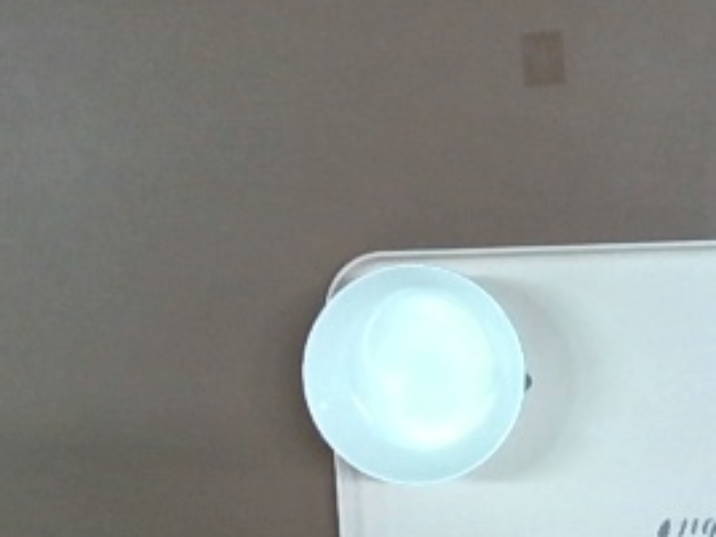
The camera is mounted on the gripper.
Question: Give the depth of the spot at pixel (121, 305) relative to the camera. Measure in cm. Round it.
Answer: It's 63cm away.

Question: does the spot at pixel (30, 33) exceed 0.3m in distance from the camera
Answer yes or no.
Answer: yes

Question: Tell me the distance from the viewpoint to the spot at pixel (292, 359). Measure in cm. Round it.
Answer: Somewhere near 62cm.

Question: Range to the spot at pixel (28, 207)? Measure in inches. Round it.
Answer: About 25in from the camera.

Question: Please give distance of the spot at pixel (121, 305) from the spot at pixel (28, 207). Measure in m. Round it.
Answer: Best guess: 0.08m.

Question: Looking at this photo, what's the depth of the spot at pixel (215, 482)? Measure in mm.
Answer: Depth: 627mm.

